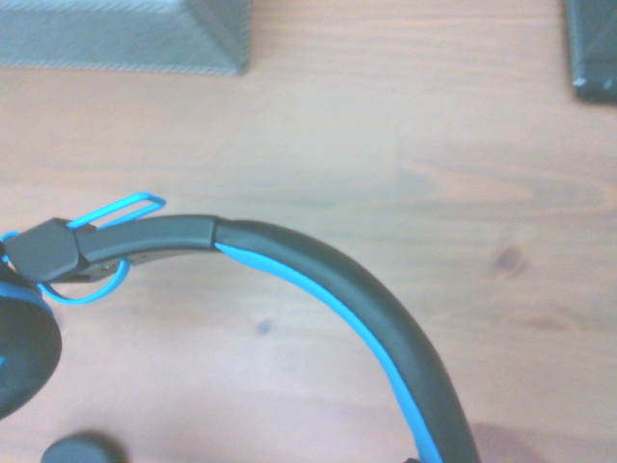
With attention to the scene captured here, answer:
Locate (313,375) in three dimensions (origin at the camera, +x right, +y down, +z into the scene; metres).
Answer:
(0.002, 0.067, 0.261)

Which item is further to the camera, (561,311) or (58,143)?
(58,143)

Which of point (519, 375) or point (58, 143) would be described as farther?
point (58, 143)

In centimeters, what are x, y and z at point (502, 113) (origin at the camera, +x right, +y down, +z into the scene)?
(8.3, -4.9, 25.4)

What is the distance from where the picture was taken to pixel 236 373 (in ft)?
0.871

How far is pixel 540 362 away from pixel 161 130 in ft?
0.651

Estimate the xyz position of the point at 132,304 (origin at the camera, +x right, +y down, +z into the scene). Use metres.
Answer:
(-0.083, 0.037, 0.275)

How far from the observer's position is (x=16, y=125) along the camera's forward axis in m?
0.290

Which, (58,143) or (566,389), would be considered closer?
(566,389)

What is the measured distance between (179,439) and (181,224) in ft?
0.498

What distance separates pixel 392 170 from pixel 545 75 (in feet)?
0.247

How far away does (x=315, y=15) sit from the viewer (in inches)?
10.64

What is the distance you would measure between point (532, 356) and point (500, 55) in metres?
0.129

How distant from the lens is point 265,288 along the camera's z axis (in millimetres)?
266

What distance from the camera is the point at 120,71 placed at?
28.4 centimetres

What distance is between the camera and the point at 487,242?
0.829 ft

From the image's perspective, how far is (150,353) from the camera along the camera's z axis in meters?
0.272

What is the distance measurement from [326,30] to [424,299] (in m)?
0.129

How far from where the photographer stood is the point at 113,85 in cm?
28.4

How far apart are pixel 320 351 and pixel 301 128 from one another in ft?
0.332

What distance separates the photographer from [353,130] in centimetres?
26.4
